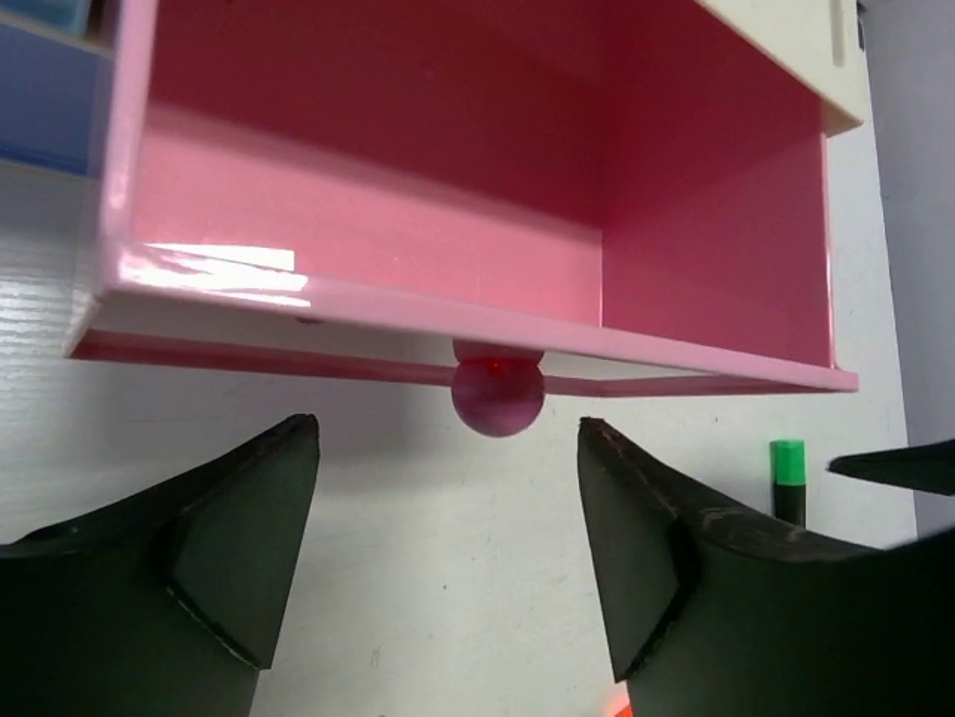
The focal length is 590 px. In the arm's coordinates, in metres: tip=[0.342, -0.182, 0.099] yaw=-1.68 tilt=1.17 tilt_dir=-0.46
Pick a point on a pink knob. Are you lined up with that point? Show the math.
Pink knob: pixel (499, 381)
Where the gripper would land if it went straight down: (302, 438)
Gap right in the image ≈ -0.016 m (measured in the arm's xy plane; from this camera angle, the point appears right of the landing spot)
Gap up in the image ≈ 0.007 m
Image right, in the arm's axes = (cos(yaw), sin(yaw)) = (cos(-1.68), sin(-1.68)) = (-0.109, -0.994)
Image up, in the arm's axes = (-sin(yaw), cos(yaw)) = (0.994, -0.109)
Move = gap right × image right + gap up × image up = -0.016 × (-0.109, -0.994) + 0.007 × (0.994, -0.109) = (0.009, 0.015) m
Target = tip + move = (0.342, -0.182) + (0.009, 0.015) = (0.351, -0.167) m
Length of the move = √(0.009² + 0.015²) = 0.017 m
Lined up (within 0.02 m)? 0.017 < 0.02, so yes
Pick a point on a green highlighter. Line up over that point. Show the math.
Green highlighter: pixel (787, 454)
Where the gripper would land if it went straight down: (302, 438)
Gap right in the image ≈ 0.364 m
Gap up in the image ≈ -0.003 m
Image right, in the arm's axes = (cos(yaw), sin(yaw)) = (cos(-1.68), sin(-1.68)) = (-0.109, -0.994)
Image up, in the arm's axes = (-sin(yaw), cos(yaw)) = (0.994, -0.109)
Move = gap right × image right + gap up × image up = 0.364 × (-0.109, -0.994) + (-0.003) × (0.994, -0.109) = (-0.043, -0.361) m
Target = tip + move = (0.342, -0.182) + (-0.043, -0.361) = (0.299, -0.543) m
Length of the move = √((-0.043)² + (-0.361)²) = 0.364 m
Already lined up (within 0.02 m)? 0.364 ≥ 0.02, so no
